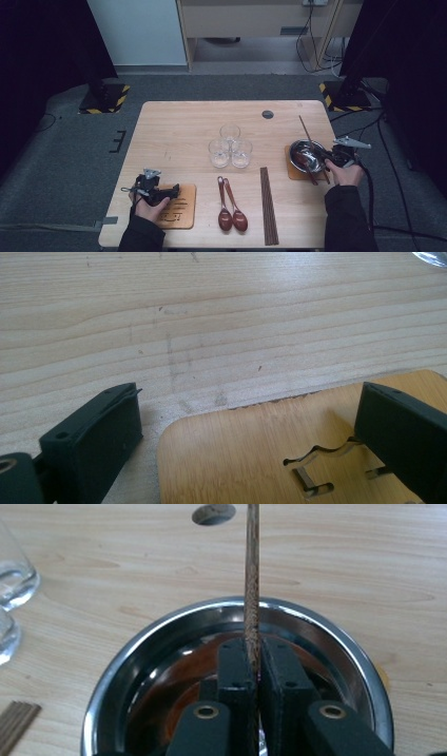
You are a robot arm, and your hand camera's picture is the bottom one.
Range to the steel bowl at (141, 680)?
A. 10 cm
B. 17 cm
B
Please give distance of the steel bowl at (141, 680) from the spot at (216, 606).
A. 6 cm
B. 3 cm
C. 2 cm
A
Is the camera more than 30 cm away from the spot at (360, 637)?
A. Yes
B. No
B
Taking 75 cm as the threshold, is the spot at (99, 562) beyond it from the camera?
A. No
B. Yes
A
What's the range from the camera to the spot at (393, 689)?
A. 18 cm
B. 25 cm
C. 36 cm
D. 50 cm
A
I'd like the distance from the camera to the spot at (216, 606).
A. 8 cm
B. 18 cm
B
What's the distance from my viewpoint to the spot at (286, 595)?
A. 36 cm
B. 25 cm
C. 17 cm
B
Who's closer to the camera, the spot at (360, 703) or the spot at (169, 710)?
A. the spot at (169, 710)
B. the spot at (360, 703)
B
